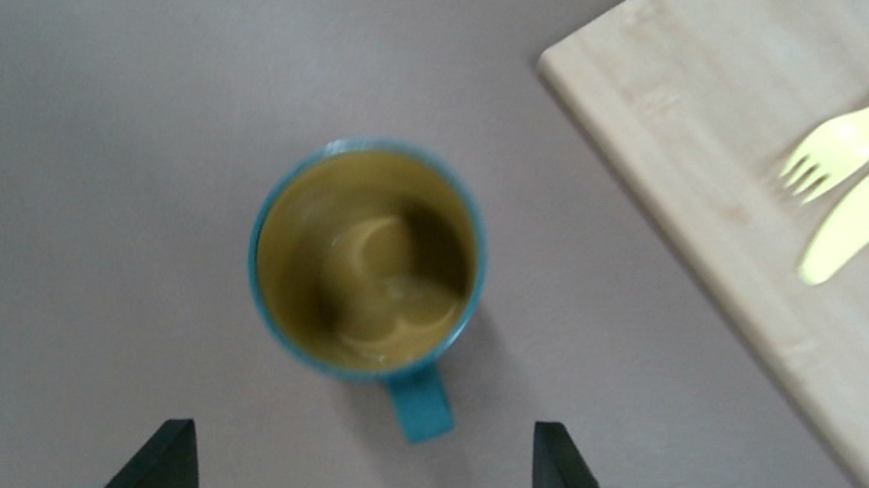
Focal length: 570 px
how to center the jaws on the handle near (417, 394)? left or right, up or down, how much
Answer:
right: 1.6 centimeters, up: 0.5 centimeters
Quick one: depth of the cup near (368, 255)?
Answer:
around 29.4 centimeters
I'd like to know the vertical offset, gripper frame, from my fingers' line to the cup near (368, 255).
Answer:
up: 4.2 centimeters
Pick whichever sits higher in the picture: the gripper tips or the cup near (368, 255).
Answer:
the cup near (368, 255)
